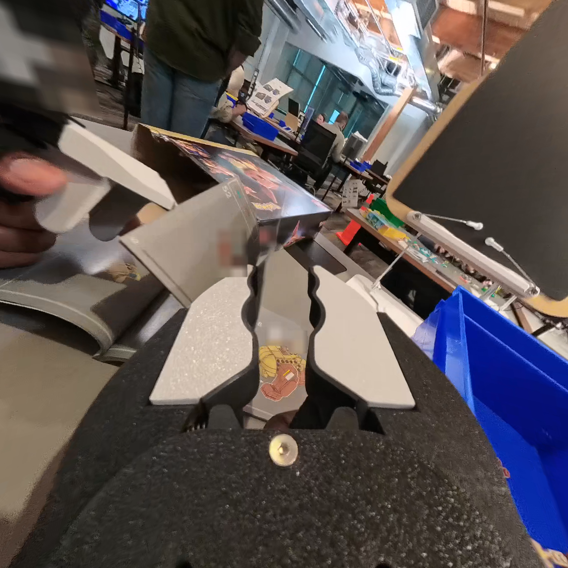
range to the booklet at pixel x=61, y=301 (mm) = 157
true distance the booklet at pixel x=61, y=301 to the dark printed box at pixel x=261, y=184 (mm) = 342
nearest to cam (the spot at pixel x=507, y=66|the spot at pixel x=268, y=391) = spot at pixel x=268, y=391
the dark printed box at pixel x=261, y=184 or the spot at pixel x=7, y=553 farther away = dark printed box at pixel x=261, y=184
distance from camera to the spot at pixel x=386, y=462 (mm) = 48
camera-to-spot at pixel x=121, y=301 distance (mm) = 185
